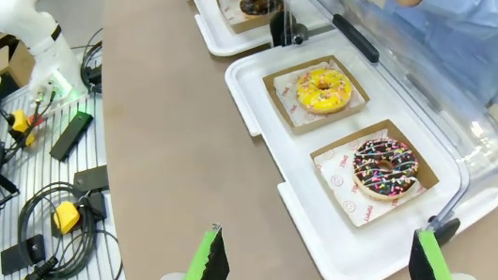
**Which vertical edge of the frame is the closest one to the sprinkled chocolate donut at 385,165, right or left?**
right

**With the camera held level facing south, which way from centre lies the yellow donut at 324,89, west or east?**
west

